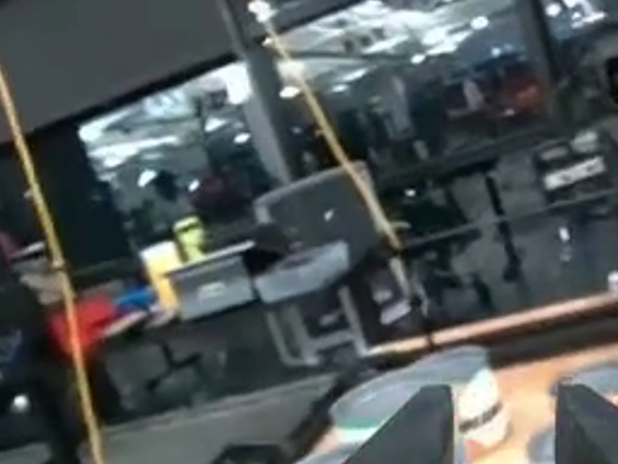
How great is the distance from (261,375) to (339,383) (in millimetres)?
3114

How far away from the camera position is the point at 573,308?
0.840 metres

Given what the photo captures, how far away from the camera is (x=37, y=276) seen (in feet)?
8.729

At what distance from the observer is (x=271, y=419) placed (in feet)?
12.427

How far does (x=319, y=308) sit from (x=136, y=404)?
1585mm

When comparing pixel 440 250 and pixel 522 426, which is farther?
pixel 440 250

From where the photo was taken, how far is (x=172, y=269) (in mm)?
2465

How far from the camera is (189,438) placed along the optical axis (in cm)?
405.8

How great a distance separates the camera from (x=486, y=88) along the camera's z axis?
136.23 inches

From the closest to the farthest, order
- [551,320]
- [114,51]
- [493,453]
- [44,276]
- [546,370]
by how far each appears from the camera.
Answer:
[493,453] < [546,370] < [551,320] < [44,276] < [114,51]

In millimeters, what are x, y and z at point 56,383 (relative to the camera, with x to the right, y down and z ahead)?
(-831, 510, 2745)

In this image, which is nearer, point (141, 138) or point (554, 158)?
point (554, 158)

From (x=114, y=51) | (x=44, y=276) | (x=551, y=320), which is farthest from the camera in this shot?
(x=114, y=51)

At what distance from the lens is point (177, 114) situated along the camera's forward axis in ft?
12.429

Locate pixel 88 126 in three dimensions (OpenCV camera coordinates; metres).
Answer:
(-1.012, -0.486, 3.897)

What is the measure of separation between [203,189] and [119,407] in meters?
1.494

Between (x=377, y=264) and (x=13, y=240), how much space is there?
1156 millimetres

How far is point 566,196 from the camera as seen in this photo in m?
0.606

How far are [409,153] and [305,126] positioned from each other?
1.615 ft

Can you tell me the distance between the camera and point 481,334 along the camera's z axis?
2.804 ft

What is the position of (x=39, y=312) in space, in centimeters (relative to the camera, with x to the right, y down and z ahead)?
(-83.7, 26.1, 261.6)

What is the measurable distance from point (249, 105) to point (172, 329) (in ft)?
4.979

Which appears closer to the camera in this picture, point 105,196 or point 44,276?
point 44,276
